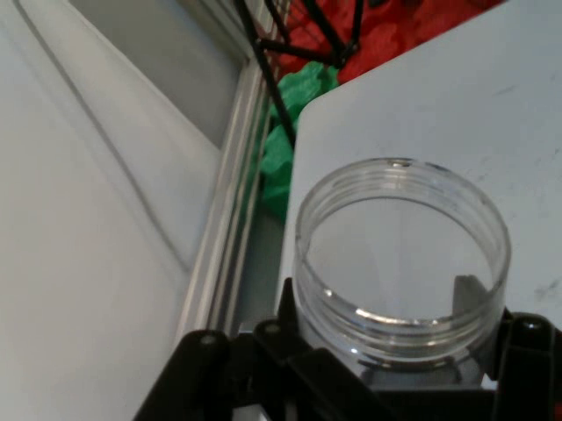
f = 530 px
Comparing how far pixel (31,351) and pixel (108,176) are from the camera, the farther is pixel (108,176).
Comparing how far pixel (499,191) and pixel (126,328) are from the camera, the farther is pixel (126,328).
Comparing how far pixel (68,302) and pixel (198,26) are from the camera, the farther is pixel (198,26).
The distance between the lens and pixel (495,119) is 598 millimeters.
Pixel (495,119) lies at a distance from pixel (126,328) of about 522 millimeters.
